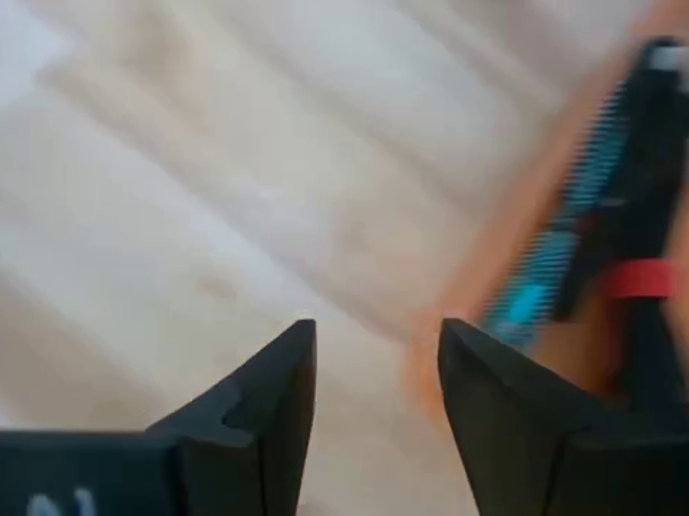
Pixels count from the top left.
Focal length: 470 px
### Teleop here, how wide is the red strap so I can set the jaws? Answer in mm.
Approximately 14 mm

